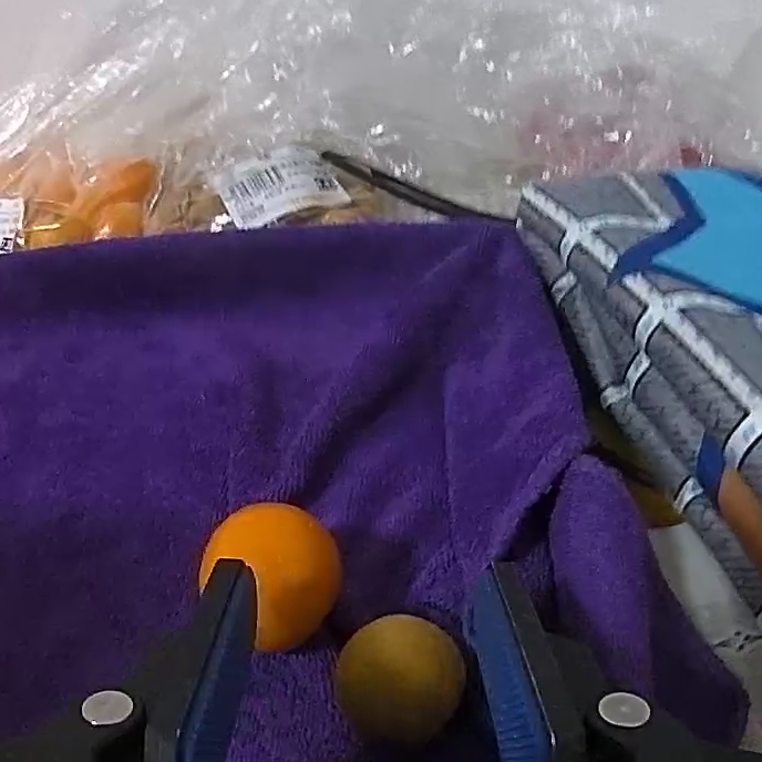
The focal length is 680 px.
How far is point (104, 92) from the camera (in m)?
0.33
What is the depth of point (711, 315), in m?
0.17
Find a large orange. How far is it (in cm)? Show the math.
Position in the image: (287, 549)
Opposite edges: (226, 519), (322, 622)
Apparent size = sqrt((322 - 226)**2 + (622 - 519)**2) = 141 px
Actual size ~ 3.1 cm
Distance from the camera = focal length * actual size / apparent size = 680 * 3.1 / 141 = 15.0 cm
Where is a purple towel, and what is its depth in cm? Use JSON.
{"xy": [34, 434], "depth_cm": 22.0}
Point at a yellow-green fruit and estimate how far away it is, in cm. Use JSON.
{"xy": [398, 675], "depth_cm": 12.5}
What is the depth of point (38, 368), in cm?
24.9
